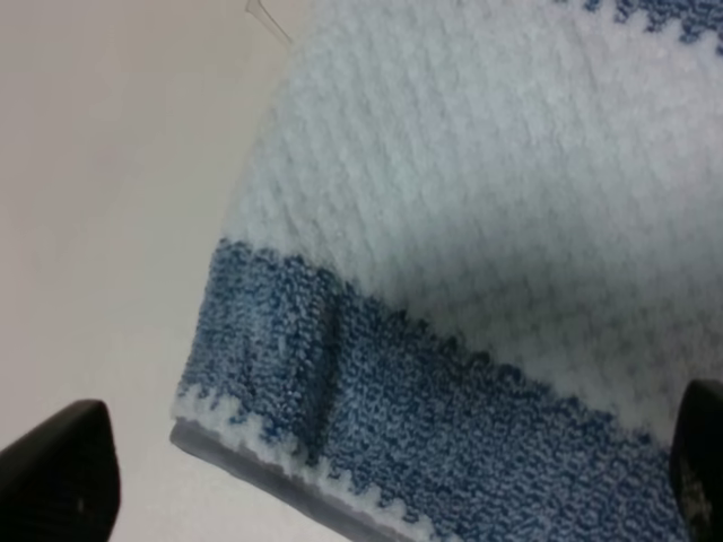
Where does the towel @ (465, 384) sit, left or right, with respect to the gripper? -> Pretty sure it's right.
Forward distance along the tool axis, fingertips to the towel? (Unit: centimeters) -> The towel is 4.7 cm ahead.
